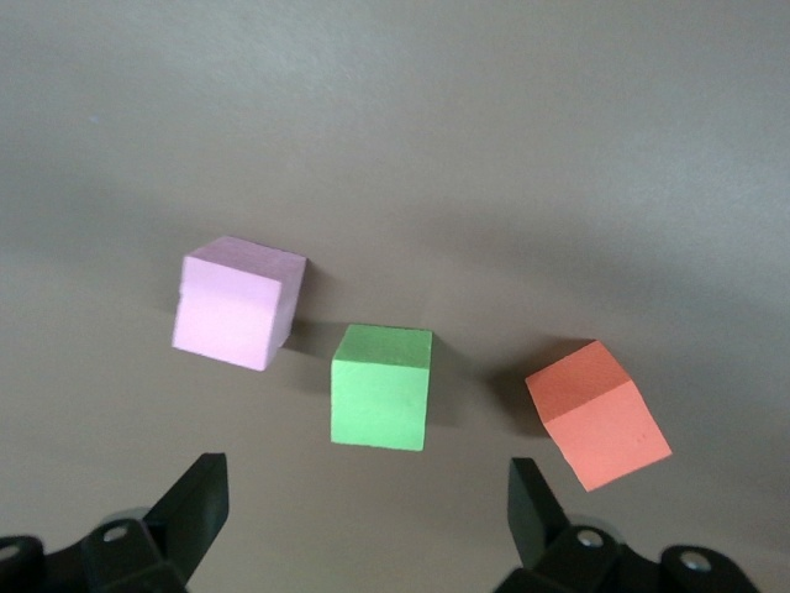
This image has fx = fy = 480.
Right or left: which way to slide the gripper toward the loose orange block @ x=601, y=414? Right
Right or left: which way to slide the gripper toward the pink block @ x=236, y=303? Left
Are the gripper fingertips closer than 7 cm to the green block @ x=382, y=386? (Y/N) N
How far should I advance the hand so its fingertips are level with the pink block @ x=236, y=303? About 5 in
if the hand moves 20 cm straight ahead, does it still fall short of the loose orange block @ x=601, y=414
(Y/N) N
